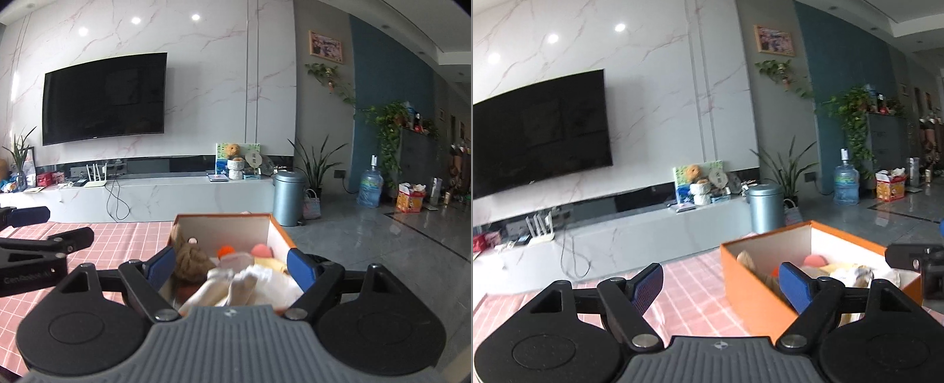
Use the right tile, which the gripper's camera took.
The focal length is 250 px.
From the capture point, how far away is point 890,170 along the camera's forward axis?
2.378 m

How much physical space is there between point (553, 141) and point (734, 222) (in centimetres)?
140.2

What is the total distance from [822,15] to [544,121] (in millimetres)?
3075

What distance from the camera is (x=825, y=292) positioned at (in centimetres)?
8.1

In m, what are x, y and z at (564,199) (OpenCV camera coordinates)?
(-1.033, 0.042, 1.606)

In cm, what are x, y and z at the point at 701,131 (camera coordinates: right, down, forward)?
(-5.3, -46.5, 193.2)

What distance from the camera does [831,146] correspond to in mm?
2421

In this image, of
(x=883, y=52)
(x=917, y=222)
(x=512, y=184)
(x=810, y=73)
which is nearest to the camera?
(x=512, y=184)

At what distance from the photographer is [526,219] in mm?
1455

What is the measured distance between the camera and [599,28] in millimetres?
1523

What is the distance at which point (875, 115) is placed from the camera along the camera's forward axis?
7.432 ft

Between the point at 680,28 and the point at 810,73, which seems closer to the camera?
the point at 680,28

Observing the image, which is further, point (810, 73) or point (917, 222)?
point (810, 73)

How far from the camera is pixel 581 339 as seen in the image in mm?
54

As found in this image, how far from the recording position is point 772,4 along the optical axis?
2044mm

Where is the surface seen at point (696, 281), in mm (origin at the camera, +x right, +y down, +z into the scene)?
(-31, 205, 557)

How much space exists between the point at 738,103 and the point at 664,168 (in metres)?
0.822

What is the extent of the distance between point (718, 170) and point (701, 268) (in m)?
1.394

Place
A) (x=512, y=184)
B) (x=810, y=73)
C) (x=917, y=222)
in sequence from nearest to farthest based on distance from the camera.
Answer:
(x=512, y=184), (x=917, y=222), (x=810, y=73)

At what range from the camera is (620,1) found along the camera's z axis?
60.24 inches

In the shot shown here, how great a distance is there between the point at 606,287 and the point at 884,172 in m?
2.928

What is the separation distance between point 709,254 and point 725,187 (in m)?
1.264

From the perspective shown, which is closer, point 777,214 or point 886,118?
point 777,214
